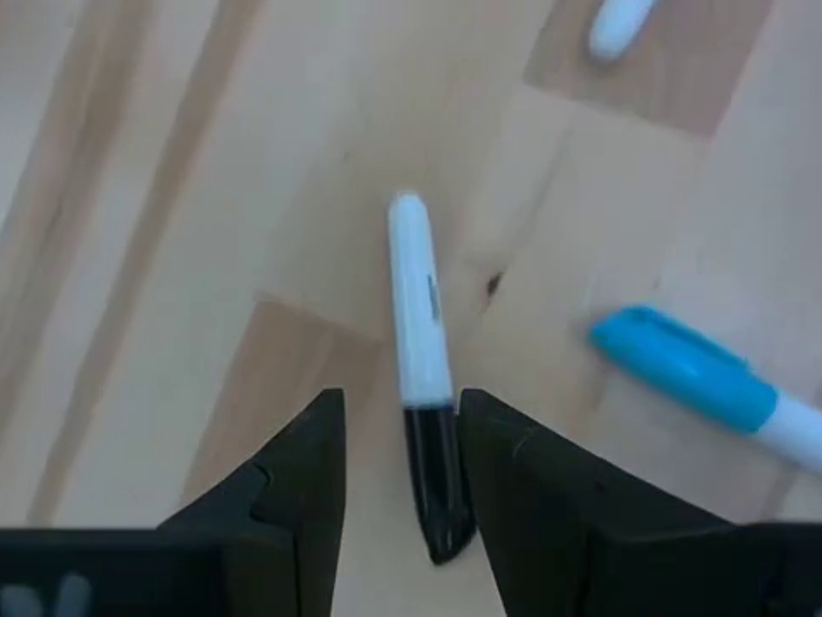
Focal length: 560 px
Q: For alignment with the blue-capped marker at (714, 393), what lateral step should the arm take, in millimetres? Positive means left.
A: -65
